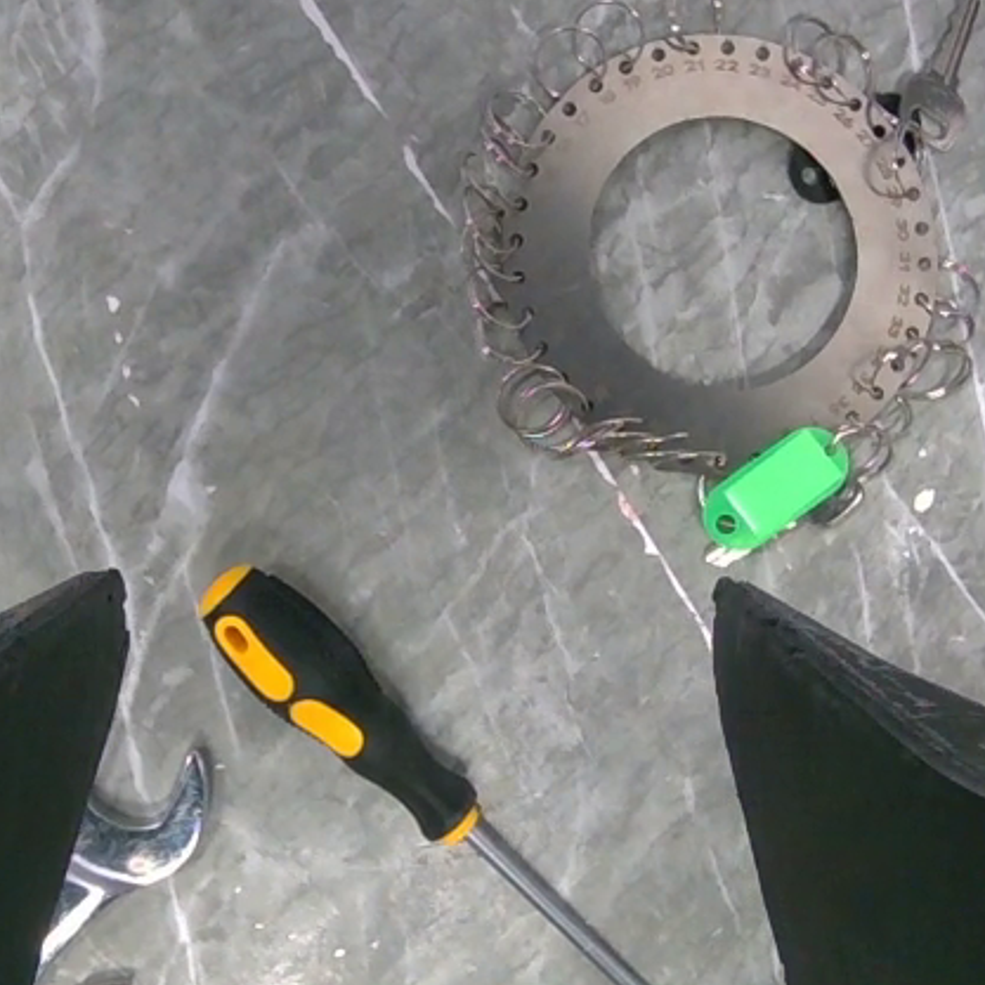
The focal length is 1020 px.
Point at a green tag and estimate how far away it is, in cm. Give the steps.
Position in the image: (787, 483)
Endpoints: (711, 534), (835, 447)
Size in the image = sqrt((835 - 711)**2 + (534 - 447)**2) = 151 px
Actual size ~ 4.6 cm
Distance = focal length * actual size / size in the image = 1020 * 4.6 / 151 = 31.1 cm
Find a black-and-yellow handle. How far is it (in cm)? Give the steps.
Position in the image: (301, 667)
Endpoints: (213, 584), (475, 823)
Size in the image = sqrt((475 - 213)**2 + (823 - 584)**2) = 355 px
Actual size ~ 10.3 cm
Distance = focal length * actual size / size in the image = 1020 * 10.3 / 355 = 29.6 cm
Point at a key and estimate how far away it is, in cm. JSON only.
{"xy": [934, 107], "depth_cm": 32.9}
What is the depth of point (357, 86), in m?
0.315
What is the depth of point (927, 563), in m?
0.330
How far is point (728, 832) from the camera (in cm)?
32.3
